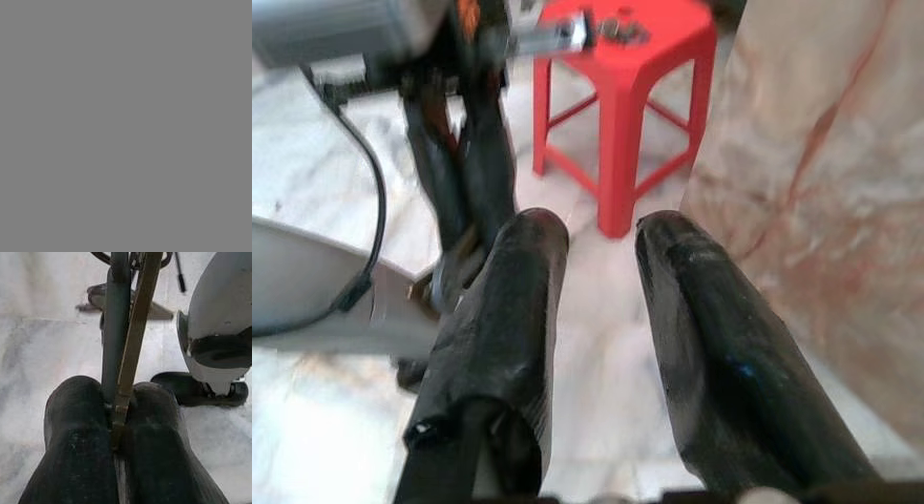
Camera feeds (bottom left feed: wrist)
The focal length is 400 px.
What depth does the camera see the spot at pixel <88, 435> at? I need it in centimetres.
7.0 cm
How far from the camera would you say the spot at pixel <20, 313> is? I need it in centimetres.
85.0 cm
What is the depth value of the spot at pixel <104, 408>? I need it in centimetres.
8.1 cm
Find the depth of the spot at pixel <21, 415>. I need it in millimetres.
797 mm
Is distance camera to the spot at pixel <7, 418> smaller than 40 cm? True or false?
false
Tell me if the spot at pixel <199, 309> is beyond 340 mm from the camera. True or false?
true
